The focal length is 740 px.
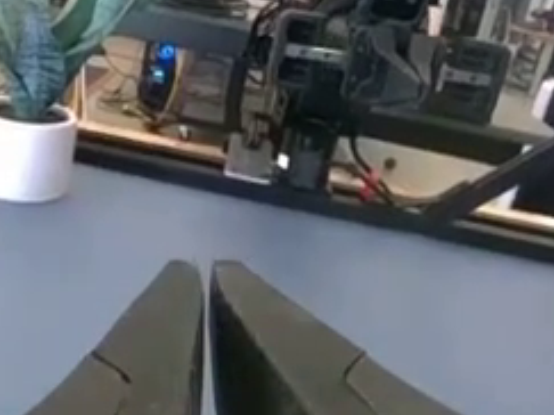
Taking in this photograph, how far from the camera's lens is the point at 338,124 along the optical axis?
0.778 metres

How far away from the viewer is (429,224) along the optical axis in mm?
796

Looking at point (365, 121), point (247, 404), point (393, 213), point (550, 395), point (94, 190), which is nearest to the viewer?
point (247, 404)

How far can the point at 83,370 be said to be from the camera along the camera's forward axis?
0.230 feet

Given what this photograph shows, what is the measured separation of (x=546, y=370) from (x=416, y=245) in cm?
21.3

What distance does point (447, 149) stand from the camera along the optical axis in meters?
1.156

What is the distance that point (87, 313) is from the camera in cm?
47.9

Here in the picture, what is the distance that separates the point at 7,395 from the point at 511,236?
567 mm

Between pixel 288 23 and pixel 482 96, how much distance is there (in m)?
0.179

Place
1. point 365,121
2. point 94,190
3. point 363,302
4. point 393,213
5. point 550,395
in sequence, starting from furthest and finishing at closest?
point 365,121 → point 393,213 → point 94,190 → point 363,302 → point 550,395

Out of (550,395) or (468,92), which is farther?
(468,92)

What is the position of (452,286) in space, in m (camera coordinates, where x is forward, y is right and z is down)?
(0.682, 0.147, 0.067)

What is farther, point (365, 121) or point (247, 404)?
point (365, 121)

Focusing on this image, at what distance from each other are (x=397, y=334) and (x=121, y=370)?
51.2 cm

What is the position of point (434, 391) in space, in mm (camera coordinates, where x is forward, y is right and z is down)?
(504, 97, 116)

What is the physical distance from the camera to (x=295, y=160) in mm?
786

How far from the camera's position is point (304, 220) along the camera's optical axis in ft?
2.491

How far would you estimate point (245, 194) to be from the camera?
0.779 m

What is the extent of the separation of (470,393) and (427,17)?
0.304 m

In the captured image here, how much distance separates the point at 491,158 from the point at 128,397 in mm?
1150

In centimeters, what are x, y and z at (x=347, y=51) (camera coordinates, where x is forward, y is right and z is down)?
(61.0, 5.5, -12.7)

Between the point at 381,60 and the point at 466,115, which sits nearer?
the point at 381,60

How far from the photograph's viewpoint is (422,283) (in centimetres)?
67.1
